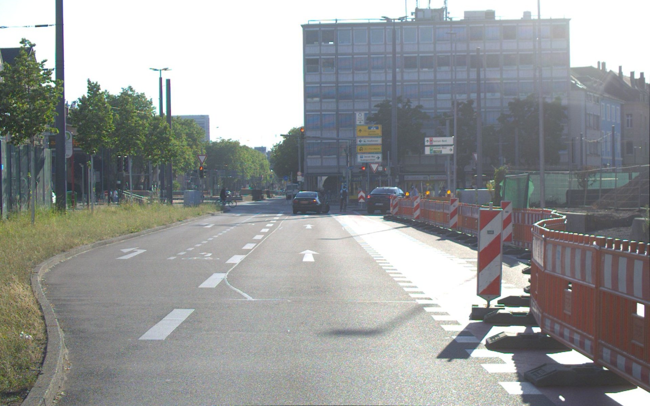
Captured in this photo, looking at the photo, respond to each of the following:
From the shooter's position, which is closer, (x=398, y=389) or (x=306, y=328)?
(x=398, y=389)

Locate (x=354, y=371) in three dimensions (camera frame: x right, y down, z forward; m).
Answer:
(0.26, 1.45, 9.75)

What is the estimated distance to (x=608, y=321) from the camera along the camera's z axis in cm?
891

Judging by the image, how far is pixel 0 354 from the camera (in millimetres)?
9732

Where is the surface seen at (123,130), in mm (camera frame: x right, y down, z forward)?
(-7843, -2670, 45559)

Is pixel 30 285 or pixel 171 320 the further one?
pixel 30 285

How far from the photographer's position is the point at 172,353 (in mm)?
10720

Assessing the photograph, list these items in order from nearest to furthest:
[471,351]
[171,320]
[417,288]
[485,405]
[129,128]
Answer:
[485,405] < [471,351] < [171,320] < [417,288] < [129,128]

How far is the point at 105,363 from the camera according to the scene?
10.1 meters

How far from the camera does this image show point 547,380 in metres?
8.96

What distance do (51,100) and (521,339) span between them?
84.7 ft

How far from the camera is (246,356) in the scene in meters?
10.6

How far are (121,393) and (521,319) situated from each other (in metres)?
5.89

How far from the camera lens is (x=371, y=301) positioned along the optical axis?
632 inches

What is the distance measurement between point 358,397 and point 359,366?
1411 mm

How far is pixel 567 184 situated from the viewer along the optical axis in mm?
65545

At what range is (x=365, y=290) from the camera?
17936 mm

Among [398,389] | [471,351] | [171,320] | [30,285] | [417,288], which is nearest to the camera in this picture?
[398,389]

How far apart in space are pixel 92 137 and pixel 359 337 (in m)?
34.4

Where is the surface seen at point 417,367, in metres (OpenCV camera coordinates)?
(0.82, 1.46, 10.05)

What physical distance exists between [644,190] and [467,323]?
4204cm

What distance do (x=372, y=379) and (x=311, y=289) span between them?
836cm

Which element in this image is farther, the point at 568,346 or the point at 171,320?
the point at 171,320
